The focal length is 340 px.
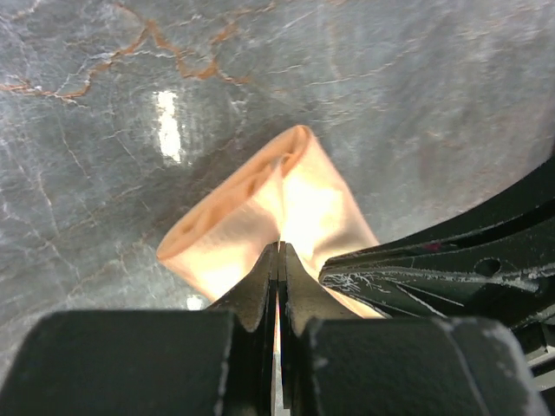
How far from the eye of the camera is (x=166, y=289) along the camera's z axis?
0.164m

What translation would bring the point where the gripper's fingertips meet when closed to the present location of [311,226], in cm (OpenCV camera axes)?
(1.7, -0.9, 3.1)

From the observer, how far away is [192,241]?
0.147 m

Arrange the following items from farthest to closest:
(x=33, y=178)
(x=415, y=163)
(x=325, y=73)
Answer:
(x=415, y=163)
(x=325, y=73)
(x=33, y=178)

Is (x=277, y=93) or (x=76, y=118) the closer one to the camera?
(x=76, y=118)

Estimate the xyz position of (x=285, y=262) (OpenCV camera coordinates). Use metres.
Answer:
(0.001, 0.019, 0.122)

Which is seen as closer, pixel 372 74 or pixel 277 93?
pixel 277 93

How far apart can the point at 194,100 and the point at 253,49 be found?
34 millimetres

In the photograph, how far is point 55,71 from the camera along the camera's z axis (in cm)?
11.0

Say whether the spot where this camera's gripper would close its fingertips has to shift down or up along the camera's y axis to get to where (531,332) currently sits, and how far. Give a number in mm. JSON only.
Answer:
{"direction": "down", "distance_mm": 31}

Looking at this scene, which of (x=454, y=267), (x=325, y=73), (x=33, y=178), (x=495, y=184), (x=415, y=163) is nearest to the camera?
(x=33, y=178)

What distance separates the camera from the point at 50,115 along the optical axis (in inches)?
4.48

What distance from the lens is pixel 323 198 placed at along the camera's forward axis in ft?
0.581

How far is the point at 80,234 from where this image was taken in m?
0.133

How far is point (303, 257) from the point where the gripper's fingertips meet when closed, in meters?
0.042

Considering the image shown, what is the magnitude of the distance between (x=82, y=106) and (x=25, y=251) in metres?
0.058

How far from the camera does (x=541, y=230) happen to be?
0.125 metres

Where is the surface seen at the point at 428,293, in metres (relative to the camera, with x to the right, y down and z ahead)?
(0.069, 0.040, 0.160)

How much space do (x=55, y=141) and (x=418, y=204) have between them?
23.2cm

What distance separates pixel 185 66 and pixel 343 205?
10.6 cm

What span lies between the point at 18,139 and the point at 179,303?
9.9cm

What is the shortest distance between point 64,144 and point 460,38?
231 millimetres

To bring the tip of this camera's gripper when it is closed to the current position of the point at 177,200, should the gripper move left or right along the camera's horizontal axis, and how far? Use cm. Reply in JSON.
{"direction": "left", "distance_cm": 4.5}

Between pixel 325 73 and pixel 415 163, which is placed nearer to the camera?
pixel 325 73

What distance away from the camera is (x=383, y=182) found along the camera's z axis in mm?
226

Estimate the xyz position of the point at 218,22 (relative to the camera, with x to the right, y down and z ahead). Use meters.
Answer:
(-0.025, -0.073, 0.132)

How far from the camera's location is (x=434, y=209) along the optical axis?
27.6cm
